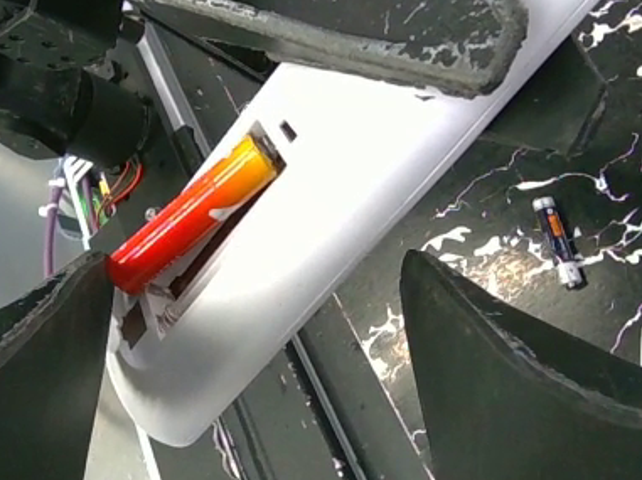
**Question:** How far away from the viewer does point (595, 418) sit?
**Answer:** 67 mm.

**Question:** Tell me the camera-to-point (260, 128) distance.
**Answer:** 132 mm.

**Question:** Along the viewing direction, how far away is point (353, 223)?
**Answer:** 118 mm.

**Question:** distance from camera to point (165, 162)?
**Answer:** 474 mm.

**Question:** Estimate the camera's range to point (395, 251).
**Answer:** 372 mm.

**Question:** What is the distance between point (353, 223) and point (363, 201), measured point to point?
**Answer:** 4 mm.

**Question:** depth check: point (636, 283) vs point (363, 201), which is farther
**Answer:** Point (636, 283).

